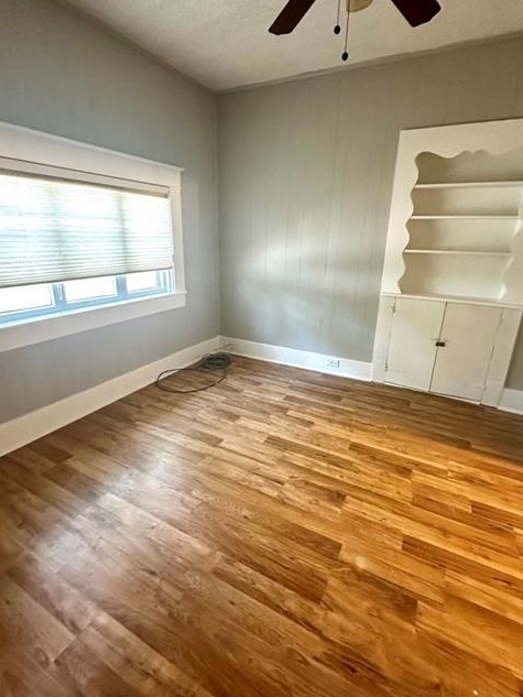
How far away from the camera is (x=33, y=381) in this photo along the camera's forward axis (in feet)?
7.52

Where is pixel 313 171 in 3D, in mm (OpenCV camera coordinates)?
(481, -1647, 3135)

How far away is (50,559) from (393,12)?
353cm

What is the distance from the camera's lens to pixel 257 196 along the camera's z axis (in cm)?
347

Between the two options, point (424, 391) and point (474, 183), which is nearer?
point (474, 183)

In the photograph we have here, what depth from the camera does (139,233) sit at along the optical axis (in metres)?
2.89

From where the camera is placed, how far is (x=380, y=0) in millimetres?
1967

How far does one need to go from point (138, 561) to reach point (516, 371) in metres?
3.00

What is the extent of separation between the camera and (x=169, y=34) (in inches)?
93.7

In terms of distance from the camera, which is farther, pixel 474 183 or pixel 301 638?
pixel 474 183

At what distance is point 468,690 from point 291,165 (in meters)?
3.57

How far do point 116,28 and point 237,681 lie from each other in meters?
3.62

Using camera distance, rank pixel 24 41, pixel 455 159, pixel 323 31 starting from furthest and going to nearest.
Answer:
1. pixel 455 159
2. pixel 323 31
3. pixel 24 41

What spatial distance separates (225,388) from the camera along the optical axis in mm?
3163

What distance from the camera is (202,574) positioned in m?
1.47

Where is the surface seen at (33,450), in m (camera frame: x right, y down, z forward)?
(-1.49, 0.67, 2.23)

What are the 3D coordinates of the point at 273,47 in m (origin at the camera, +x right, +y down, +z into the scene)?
(0.09, -2.25, 2.52)

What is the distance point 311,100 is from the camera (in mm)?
2976

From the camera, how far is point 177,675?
3.76 feet

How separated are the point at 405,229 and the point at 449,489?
2.03 metres

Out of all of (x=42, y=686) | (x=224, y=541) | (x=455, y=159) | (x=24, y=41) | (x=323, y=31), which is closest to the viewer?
(x=42, y=686)

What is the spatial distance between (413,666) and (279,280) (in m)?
3.04
